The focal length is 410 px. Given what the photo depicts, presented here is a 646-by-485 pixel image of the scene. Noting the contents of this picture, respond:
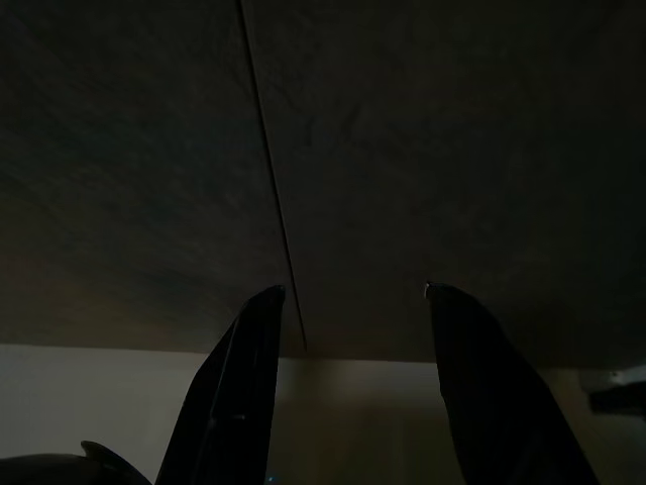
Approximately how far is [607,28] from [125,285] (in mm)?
440

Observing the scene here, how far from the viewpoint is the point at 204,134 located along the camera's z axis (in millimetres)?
223

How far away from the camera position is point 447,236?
1.001 ft

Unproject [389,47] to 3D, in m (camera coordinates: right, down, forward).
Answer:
(0.028, -0.077, 0.170)

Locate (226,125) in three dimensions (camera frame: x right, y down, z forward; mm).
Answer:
(-50, -57, 215)

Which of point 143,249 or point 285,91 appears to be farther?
point 143,249

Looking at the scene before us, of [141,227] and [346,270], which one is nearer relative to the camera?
[141,227]

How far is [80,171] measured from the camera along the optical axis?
0.259 metres

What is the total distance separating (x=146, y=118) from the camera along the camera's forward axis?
214 millimetres

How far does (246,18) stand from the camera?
16.2 cm

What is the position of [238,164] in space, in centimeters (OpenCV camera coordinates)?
(-4.9, -4.2, 24.3)

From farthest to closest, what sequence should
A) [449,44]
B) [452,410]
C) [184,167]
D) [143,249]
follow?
[143,249], [184,167], [449,44], [452,410]

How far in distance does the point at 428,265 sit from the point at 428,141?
0.508 ft

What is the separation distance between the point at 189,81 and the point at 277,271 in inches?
8.40

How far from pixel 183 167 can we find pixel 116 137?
3.9 cm

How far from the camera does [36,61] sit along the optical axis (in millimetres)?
185

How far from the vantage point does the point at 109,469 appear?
451mm

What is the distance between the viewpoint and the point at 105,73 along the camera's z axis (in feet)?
0.620

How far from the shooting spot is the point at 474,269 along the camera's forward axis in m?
0.350

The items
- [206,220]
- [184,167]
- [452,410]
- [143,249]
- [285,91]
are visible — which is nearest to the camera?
[452,410]

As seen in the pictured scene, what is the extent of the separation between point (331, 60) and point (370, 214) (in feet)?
0.415

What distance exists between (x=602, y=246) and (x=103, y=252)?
0.409 metres

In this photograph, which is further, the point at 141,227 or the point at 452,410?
the point at 141,227
